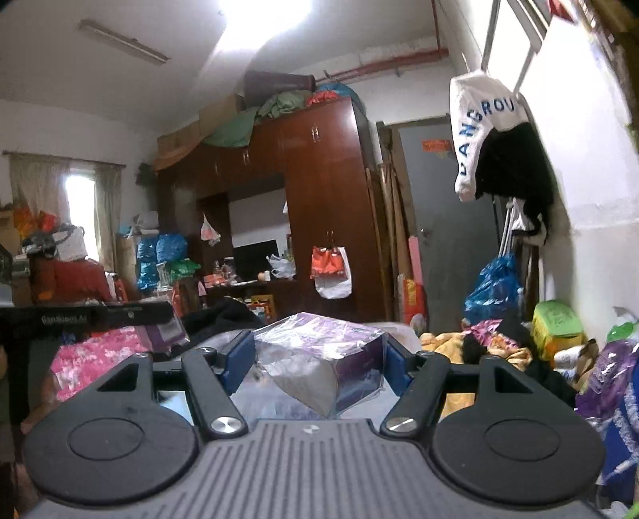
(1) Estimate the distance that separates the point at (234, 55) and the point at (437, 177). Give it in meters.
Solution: 2.418 m
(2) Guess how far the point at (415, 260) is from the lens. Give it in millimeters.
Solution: 2619 mm
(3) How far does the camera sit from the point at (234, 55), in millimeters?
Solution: 2491 mm
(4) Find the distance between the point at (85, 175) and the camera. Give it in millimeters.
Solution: 2740 mm
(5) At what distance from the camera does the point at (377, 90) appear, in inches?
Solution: 108.0 in
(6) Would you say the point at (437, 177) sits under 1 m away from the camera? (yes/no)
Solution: no
